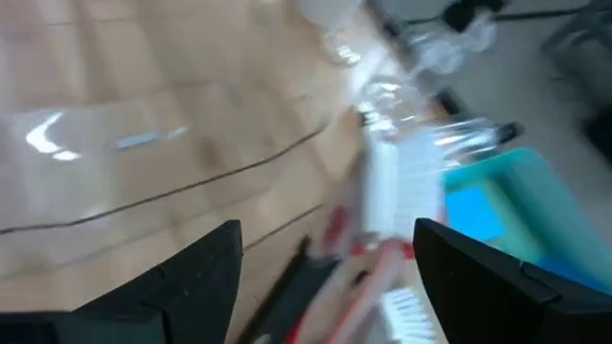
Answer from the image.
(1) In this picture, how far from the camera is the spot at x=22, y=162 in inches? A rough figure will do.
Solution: 11
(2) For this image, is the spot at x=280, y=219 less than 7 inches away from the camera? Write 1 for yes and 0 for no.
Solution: 0
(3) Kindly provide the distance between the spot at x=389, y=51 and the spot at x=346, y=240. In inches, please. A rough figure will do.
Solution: 16
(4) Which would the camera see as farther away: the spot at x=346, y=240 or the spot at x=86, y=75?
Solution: spot at x=86, y=75
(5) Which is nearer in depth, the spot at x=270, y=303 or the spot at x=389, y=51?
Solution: spot at x=270, y=303
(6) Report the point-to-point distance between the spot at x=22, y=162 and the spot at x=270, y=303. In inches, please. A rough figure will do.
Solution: 10
